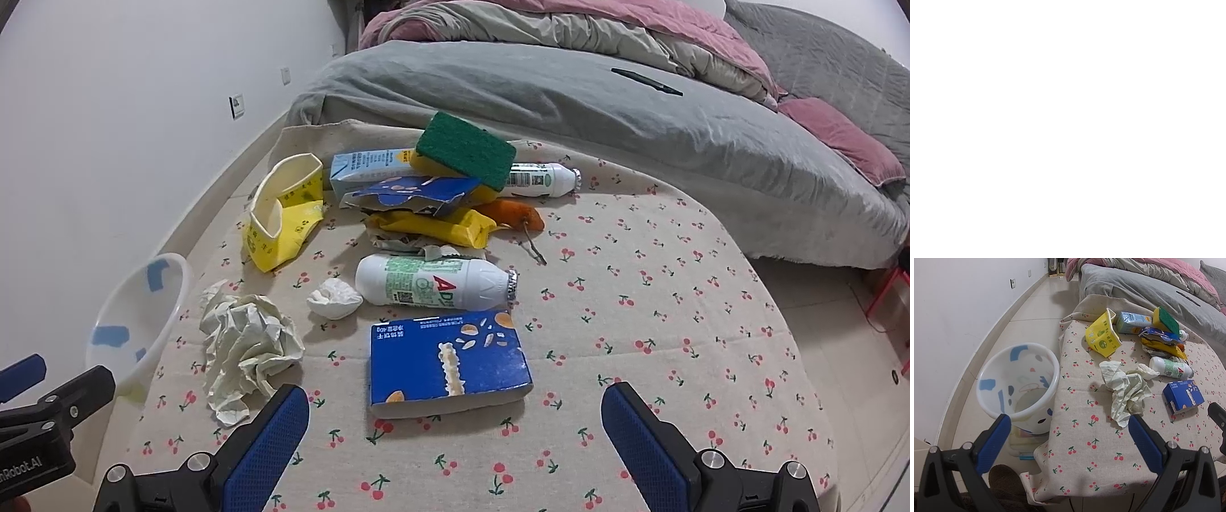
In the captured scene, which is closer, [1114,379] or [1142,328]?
[1114,379]

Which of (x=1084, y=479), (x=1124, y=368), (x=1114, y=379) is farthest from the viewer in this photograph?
(x=1124, y=368)

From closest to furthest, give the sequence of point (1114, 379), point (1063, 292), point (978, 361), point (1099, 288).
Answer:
point (1114, 379)
point (1099, 288)
point (978, 361)
point (1063, 292)

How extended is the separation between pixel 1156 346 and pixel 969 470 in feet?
1.138

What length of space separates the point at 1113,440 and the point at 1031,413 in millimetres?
133

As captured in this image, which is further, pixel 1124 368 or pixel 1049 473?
pixel 1124 368

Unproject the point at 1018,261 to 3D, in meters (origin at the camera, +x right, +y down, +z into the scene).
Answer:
(-0.477, -1.129, 0.850)

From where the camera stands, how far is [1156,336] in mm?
238

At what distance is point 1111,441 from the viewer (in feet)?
0.596

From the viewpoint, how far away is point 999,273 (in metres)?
0.650

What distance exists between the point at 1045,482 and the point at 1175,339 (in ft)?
1.172

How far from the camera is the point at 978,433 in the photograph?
47.3cm

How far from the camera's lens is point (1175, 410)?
188mm

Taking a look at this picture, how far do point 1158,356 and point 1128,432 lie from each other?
0.619 feet

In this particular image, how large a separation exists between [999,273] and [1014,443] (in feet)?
3.407

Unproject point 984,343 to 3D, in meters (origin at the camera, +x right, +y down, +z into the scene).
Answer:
(-0.502, -0.233, 0.683)

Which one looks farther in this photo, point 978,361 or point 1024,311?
point 1024,311

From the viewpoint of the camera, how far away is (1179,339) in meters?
0.236

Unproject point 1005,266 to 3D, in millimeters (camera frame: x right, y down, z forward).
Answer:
(-493, -882, 689)

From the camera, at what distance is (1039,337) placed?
0.823 meters

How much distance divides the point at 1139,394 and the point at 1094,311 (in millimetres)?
239

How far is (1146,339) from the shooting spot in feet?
0.889

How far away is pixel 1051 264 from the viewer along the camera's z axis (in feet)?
6.018
